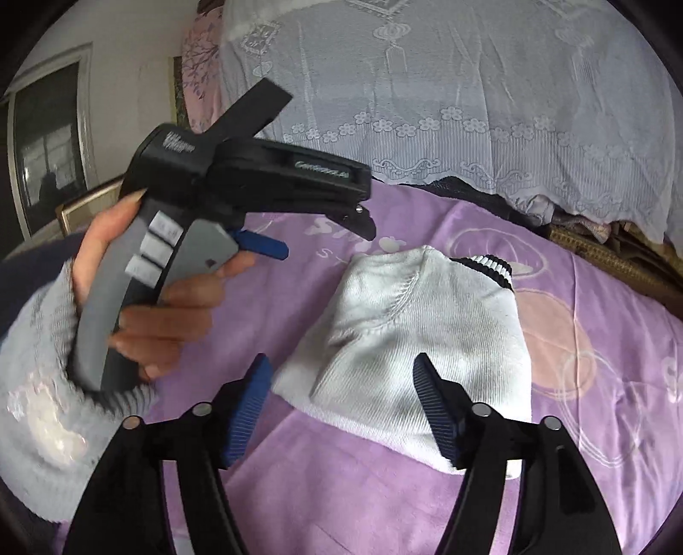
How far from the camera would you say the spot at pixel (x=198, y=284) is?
Approximately 10.9 cm.
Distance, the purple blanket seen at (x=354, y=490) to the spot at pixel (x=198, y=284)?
It comes to 14.2 cm.
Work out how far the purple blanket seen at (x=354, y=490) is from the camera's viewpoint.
Roughly 12.3 cm.
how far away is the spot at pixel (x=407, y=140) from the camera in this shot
About 56.4 cm from the camera.
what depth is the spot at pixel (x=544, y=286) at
27.8 cm from the camera.
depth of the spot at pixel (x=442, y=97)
It's 45.6 cm away.
